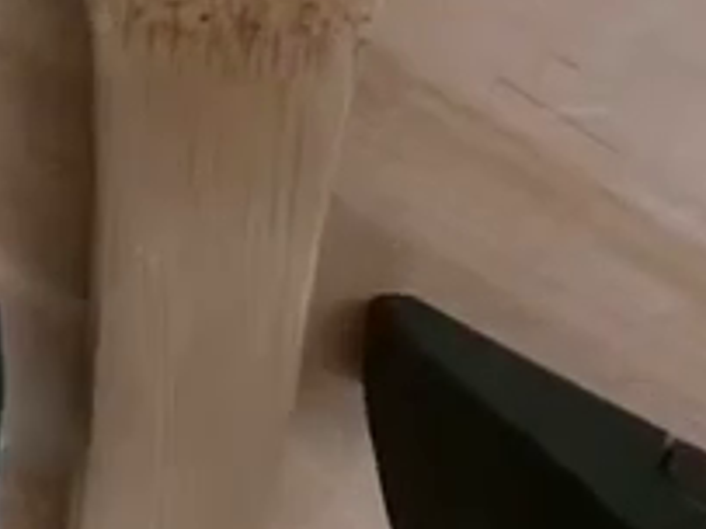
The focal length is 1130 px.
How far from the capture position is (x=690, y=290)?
0.353ft

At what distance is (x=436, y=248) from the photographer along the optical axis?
0.098 m

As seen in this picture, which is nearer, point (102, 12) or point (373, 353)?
point (102, 12)

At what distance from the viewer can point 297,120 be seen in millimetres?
86

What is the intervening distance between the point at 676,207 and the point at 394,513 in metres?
0.035

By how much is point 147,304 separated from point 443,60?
3.0 cm

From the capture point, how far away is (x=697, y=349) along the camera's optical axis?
0.363 ft

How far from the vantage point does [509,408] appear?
0.086 m

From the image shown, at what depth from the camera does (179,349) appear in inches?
3.59

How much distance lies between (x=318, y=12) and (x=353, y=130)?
0.45 inches

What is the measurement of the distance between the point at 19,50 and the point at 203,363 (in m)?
0.029

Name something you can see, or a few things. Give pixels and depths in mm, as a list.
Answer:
- pale wooden spoon (224, 43): 82 mm

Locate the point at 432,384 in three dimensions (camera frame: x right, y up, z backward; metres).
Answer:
(0.006, -0.009, -0.093)

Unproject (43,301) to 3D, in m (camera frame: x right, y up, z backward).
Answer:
(-0.025, -0.003, -0.090)

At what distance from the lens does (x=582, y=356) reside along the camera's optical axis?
4.25 inches

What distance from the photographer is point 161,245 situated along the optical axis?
0.087 metres
